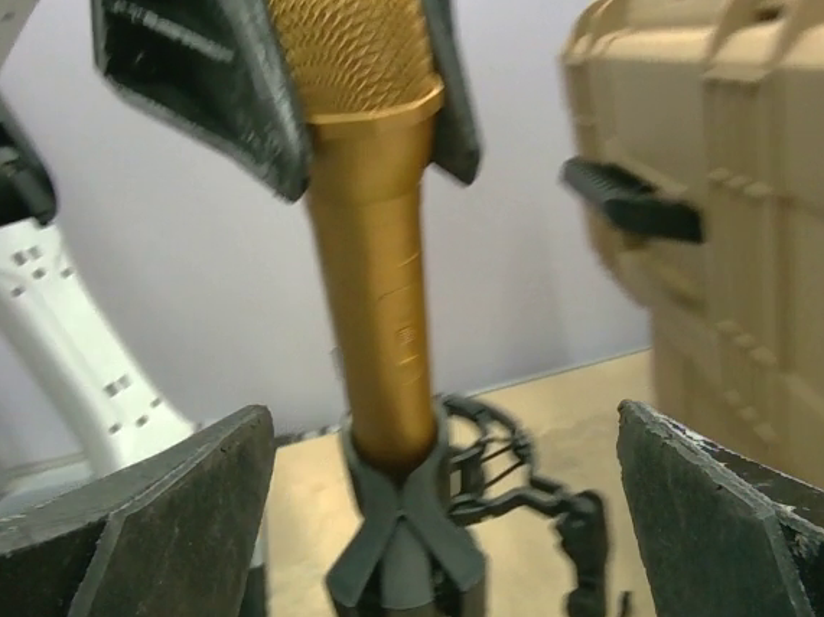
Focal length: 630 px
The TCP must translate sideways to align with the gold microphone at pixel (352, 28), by 0.020m to the left.
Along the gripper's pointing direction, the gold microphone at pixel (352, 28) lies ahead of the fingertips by 0.071m.
